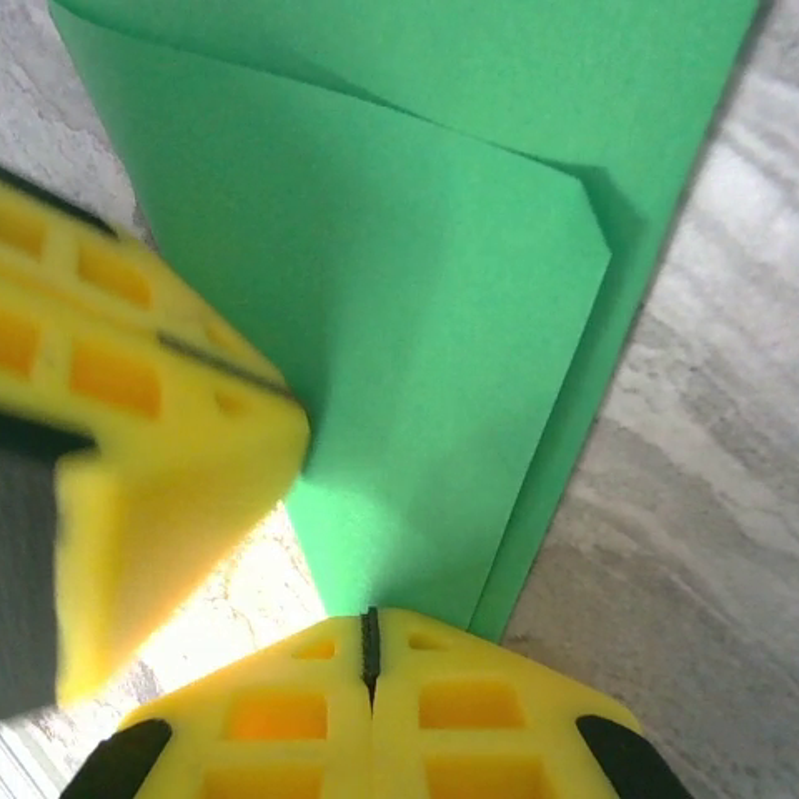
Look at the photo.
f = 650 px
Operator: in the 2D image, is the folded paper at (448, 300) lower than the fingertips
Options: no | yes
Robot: no
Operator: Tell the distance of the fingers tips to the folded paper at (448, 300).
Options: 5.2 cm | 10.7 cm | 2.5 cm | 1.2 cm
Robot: 5.2 cm
